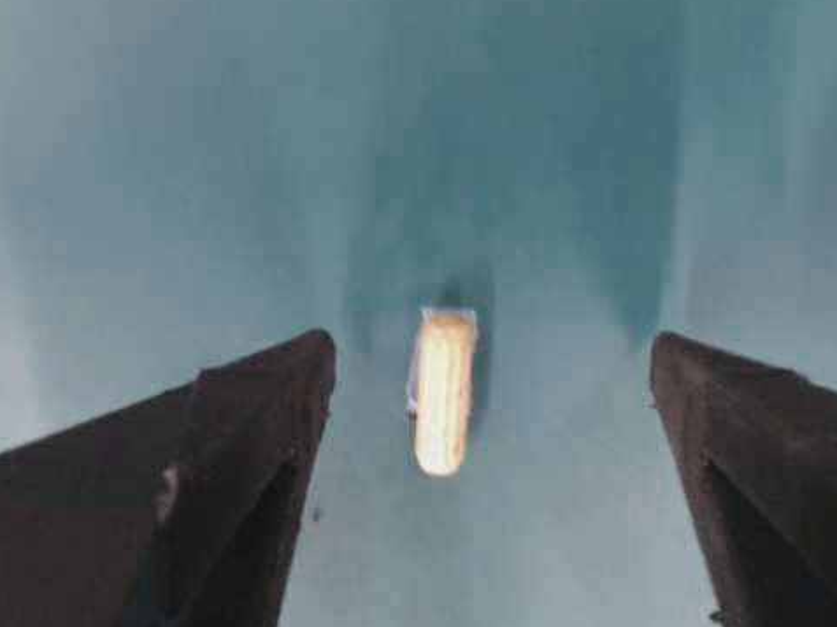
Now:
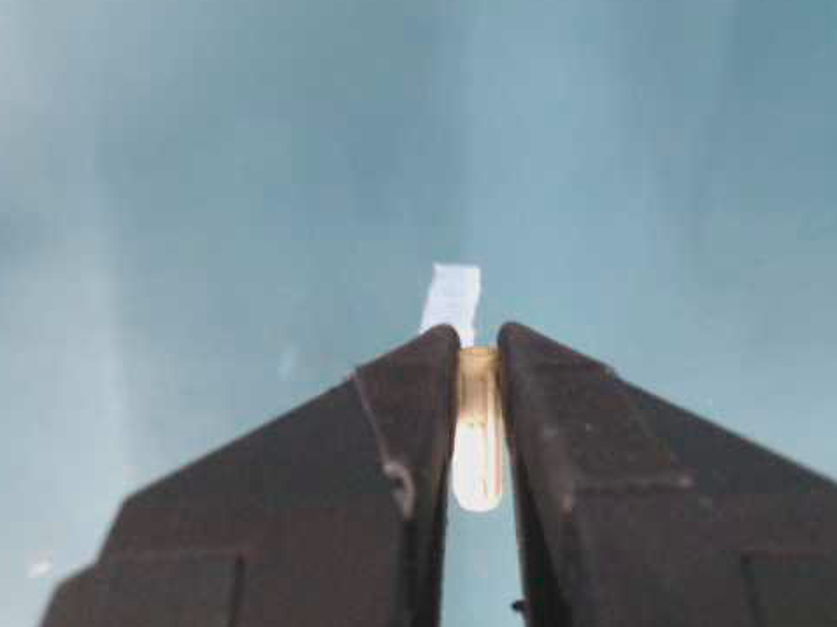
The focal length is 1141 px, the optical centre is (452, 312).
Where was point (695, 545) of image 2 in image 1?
on the gripper
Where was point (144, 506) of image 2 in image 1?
on the gripper
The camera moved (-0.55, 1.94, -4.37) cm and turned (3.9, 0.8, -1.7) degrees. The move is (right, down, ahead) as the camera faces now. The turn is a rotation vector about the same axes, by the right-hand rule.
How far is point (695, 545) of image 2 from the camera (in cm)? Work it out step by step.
In image 1: it moves with the camera, so can't triangulate
Depth ≈ 7.4 cm
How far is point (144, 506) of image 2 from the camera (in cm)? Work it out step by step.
In image 1: it moves with the camera, so can't triangulate
Depth ≈ 7.9 cm
